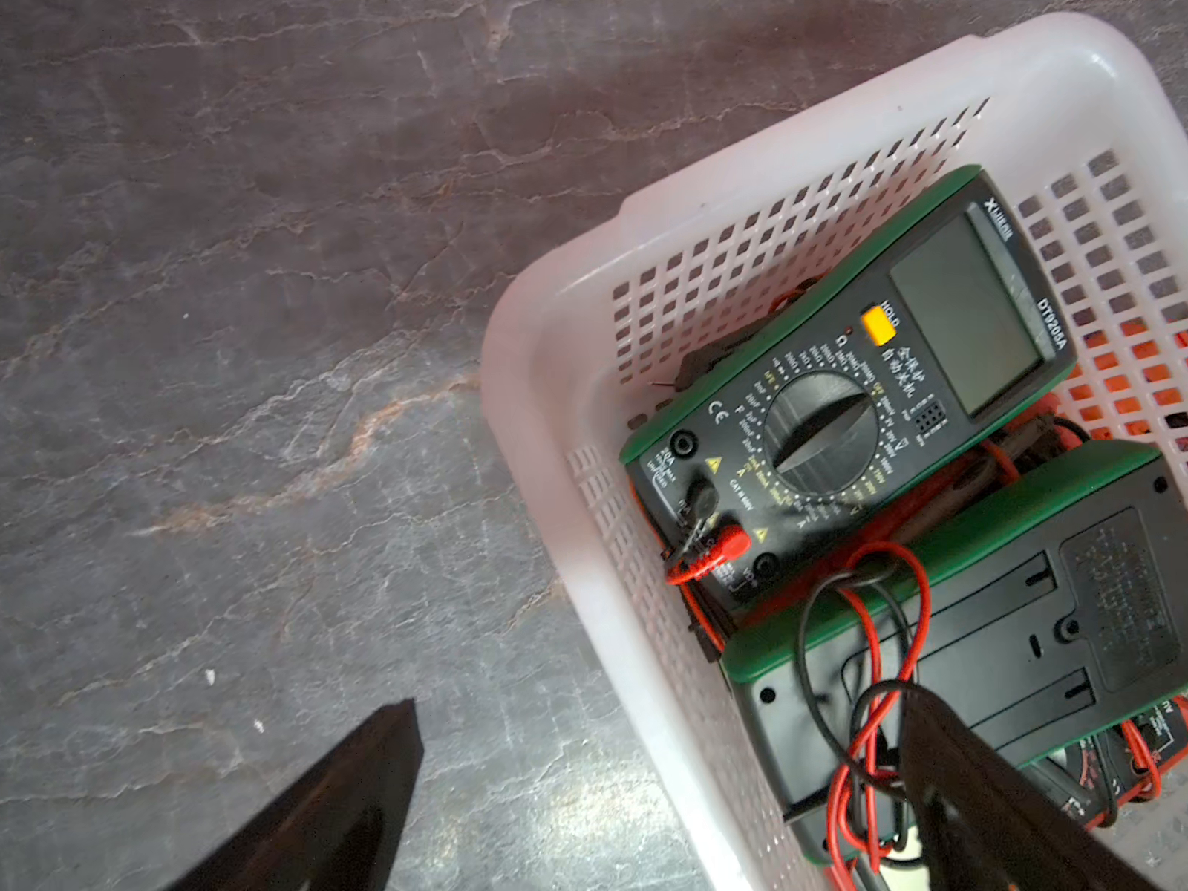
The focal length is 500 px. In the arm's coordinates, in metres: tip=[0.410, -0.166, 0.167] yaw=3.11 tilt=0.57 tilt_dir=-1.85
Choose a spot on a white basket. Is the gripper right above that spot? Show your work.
White basket: pixel (1040, 100)
Spot straight below the gripper: (630, 648)
Offset right in the picture ≈ 0.158 m
Offset up in the picture ≈ 0.180 m
Picture right, in the arm's axes = (cos(yaw), sin(yaw)) = (cos(3.11), sin(3.11)) = (-1.000, 0.032)
Picture up, in the arm's axes = (-sin(yaw), cos(yaw)) = (-0.032, -1.000)
Move = offset right · picture right + offset up · picture up = 0.158 · (-1.000, 0.032) + 0.180 · (-0.032, -1.000) = (-0.164, -0.175) m
New position = tip + move = (0.410, -0.166) + (-0.164, -0.175) = (0.246, -0.341) m
Distance to move = √((-0.164)² + (-0.175)²) = 0.240 m
Lined up (within 0.02 m)? 0.240 ≥ 0.02, so no
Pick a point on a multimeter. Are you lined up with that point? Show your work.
Multimeter: pixel (921, 344)
Spot straight below the gripper: (630, 648)
Offset right in the picture ≈ 0.108 m
Offset up in the picture ≈ 0.090 m
Picture right, in the arm's axes = (cos(yaw), sin(yaw)) = (cos(3.11), sin(3.11)) = (-1.000, 0.032)
Picture up, in the arm's axes = (-sin(yaw), cos(yaw)) = (-0.032, -1.000)
Move = offset right · picture right + offset up · picture up = 0.108 · (-1.000, 0.032) + 0.090 · (-0.032, -1.000) = (-0.111, -0.087) m
New position = tip + move = (0.410, -0.166) + (-0.111, -0.087) = (0.299, -0.253) m
Distance to move = √((-0.111)² + (-0.087)²) = 0.141 m
Lined up (within 0.02 m)? 0.141 ≥ 0.02, so no
